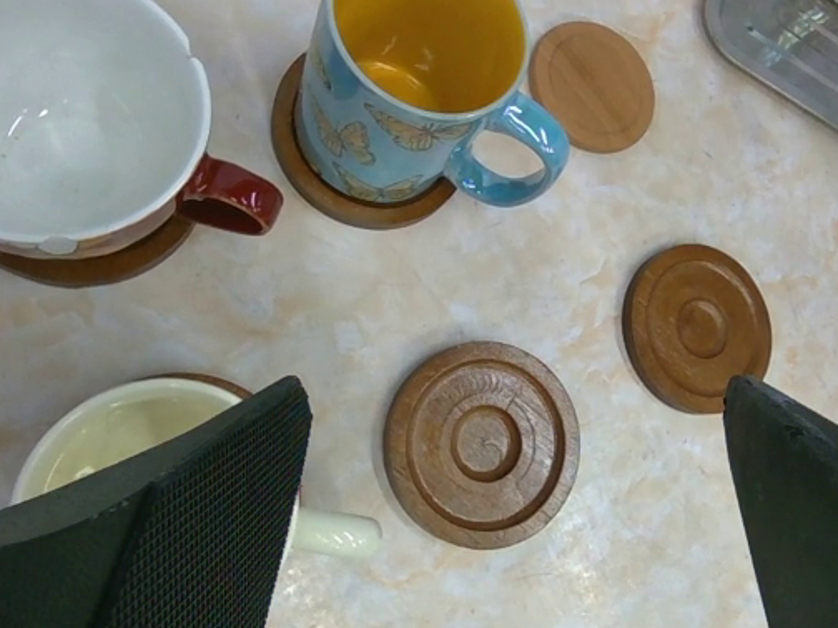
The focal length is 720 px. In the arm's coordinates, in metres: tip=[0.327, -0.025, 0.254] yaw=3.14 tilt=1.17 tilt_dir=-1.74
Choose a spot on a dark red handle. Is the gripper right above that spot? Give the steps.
Dark red handle: pixel (230, 195)
Where the gripper would land: (343, 455)
Error right in the image ≈ -0.063 m
Error up in the image ≈ 0.096 m
Image right, in the arm's axes = (cos(yaw), sin(yaw)) = (cos(3.14), sin(3.14)) = (-1.000, 0.002)
Image up, in the arm's axes = (-sin(yaw), cos(yaw)) = (-0.002, -1.000)
Move = error right × image right + error up × image up = -0.063 × (-1.000, 0.002) + 0.096 × (-0.002, -1.000) = (0.063, -0.096) m
Goal = tip + move = (0.327, -0.025) + (0.063, -0.096) = (0.390, -0.121) m
Length of the move = √(0.063² + (-0.096)²) = 0.115 m
Lined up (within 0.02 m)? 0.115 ≥ 0.02, so no
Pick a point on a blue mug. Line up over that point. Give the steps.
Blue mug: pixel (423, 62)
Where the gripper would land: (343, 455)
Error right in the image ≈ 0.022 m
Error up in the image ≈ 0.201 m
Image right, in the arm's axes = (cos(yaw), sin(yaw)) = (cos(3.14), sin(3.14)) = (-1.000, 0.002)
Image up, in the arm's axes = (-sin(yaw), cos(yaw)) = (-0.002, -1.000)
Move = error right × image right + error up × image up = 0.022 × (-1.000, 0.002) + 0.201 × (-0.002, -1.000) = (-0.022, -0.201) m
Goal = tip + move = (0.327, -0.025) + (-0.022, -0.201) = (0.305, -0.226) m
Length of the move = √((-0.022)² + (-0.201)²) = 0.202 m
Lined up to begin with (within 0.02 m)? 0.202 ≥ 0.02, so no
